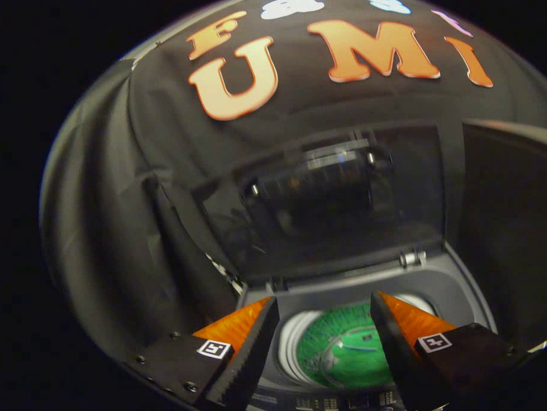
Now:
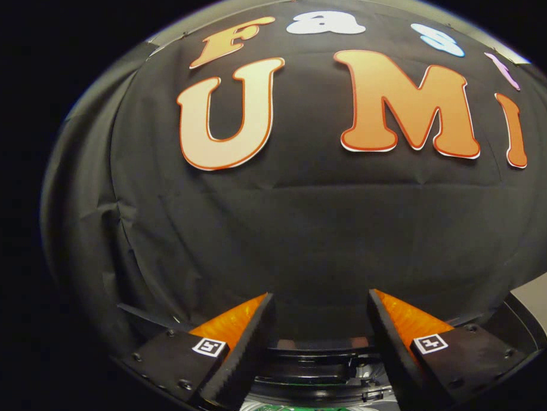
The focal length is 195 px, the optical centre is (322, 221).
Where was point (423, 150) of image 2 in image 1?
[391, 74]
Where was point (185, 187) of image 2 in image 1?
[216, 137]
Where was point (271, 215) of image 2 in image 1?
[292, 136]
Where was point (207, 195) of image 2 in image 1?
[237, 136]
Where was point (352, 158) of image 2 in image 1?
[341, 85]
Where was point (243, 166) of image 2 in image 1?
[262, 108]
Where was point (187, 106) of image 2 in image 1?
[201, 82]
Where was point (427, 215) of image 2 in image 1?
[411, 117]
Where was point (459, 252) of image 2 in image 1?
[450, 148]
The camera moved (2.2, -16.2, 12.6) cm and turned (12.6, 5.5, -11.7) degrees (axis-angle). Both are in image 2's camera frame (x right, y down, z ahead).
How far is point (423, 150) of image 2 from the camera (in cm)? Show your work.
Match in image 1: (391, 74)
Lens distortion: too large to triangulate
Estimated depth: about 35.4 cm
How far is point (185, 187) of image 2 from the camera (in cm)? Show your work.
Match in image 1: (216, 137)
Lens distortion: too large to triangulate
Estimated depth: about 41.3 cm
